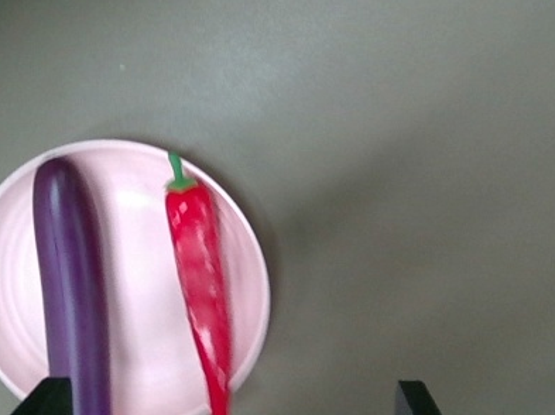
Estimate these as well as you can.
Check: the purple eggplant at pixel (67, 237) lies to the left of the end effector?

yep

Estimate the left/right move needed to align the gripper with the pink plate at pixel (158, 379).

left 6.9 cm

Could you tell me the side and height adjustment to line the gripper up with the red chili pepper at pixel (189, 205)?

left 4.0 cm / up 3.4 cm

The red chili pepper — how far ahead of the fingertips along the approach axis?

17.6 cm

